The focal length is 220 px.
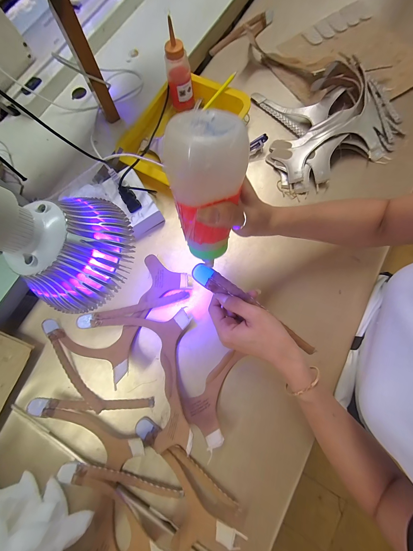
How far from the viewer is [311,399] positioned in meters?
0.258

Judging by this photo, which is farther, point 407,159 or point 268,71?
point 268,71

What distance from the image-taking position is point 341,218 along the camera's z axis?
0.949 ft

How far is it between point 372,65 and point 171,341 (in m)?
0.676

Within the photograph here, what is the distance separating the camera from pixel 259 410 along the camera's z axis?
0.342 m

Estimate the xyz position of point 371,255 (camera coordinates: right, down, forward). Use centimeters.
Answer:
(28.8, -3.5, 38.3)

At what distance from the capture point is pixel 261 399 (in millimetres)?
343

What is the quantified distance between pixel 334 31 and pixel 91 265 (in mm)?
772

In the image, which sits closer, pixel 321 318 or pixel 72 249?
pixel 72 249

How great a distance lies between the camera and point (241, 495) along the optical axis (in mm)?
328

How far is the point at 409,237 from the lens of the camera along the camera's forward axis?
0.299 metres

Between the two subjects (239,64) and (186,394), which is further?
(239,64)

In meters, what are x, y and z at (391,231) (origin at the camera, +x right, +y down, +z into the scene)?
(0.261, -0.061, 0.308)

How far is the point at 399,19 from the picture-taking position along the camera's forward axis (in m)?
0.523

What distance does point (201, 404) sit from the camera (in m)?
0.351

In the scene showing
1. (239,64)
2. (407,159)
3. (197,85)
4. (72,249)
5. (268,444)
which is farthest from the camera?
(239,64)

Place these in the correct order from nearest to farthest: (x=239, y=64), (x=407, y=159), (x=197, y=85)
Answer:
1. (x=407, y=159)
2. (x=197, y=85)
3. (x=239, y=64)

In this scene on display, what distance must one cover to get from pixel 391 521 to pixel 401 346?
0.610 feet

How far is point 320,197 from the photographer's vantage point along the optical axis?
428 mm

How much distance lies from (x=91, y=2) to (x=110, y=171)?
53.2cm

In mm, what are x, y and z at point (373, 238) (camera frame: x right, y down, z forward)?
(248, -55, 325)

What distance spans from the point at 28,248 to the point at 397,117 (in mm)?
658

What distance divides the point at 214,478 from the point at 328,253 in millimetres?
413
